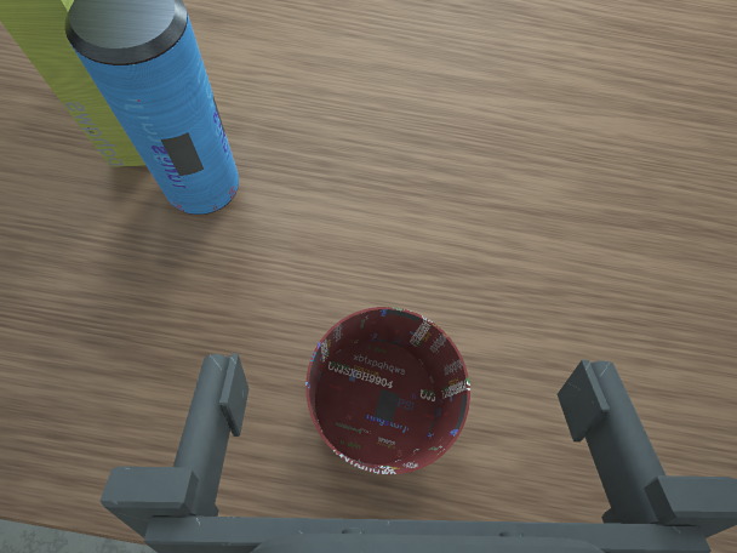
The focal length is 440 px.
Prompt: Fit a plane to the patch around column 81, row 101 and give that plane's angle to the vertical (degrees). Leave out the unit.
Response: 0

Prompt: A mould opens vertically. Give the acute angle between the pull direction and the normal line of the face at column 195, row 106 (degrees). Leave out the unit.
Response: 90

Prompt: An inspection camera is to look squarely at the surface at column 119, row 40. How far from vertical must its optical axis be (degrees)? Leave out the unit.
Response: 0

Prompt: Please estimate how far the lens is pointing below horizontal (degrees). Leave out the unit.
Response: 67

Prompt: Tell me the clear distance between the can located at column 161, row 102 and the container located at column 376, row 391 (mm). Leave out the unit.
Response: 129

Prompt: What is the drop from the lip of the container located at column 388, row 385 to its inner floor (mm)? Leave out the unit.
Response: 59

